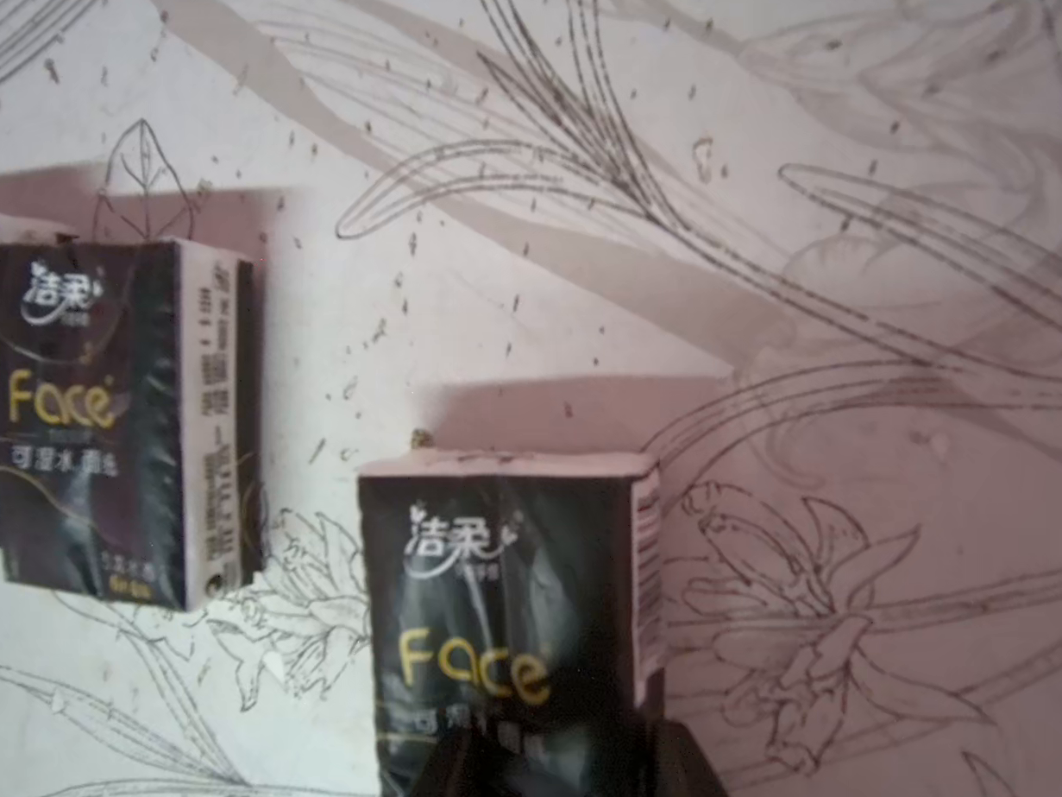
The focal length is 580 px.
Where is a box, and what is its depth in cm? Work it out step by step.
Pixel: (114, 339)
Edges: (111, 598), (117, 244)
Apparent size = √((117 − 111)² + (598 − 244)²) = 354 px
Real size ≈ 6.1 cm
Depth = focal length × real size ÷ apparent size = 580 × 6.1 ÷ 354 = 10.0 cm
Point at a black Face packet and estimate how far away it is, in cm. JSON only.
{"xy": [511, 548], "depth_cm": 8.4}
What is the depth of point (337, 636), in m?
0.121
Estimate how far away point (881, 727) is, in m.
0.092
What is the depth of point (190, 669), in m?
0.132
